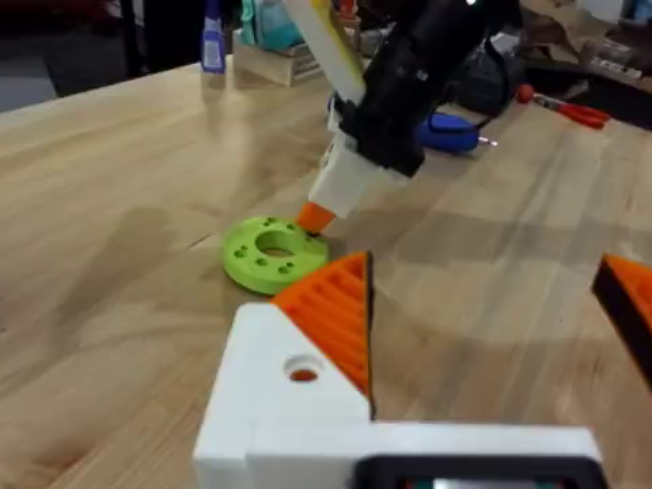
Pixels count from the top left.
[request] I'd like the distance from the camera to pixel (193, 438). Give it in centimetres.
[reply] Close to 29.8 centimetres.
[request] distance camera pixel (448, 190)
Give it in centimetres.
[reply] Somewhere near 57.5 centimetres.
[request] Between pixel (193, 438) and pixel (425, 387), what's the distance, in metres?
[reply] ~0.157 metres
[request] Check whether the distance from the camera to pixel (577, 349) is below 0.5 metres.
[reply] yes
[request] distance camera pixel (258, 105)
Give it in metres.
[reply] 0.698 metres, roughly.
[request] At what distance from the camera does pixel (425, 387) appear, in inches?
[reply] 13.6 inches or so.
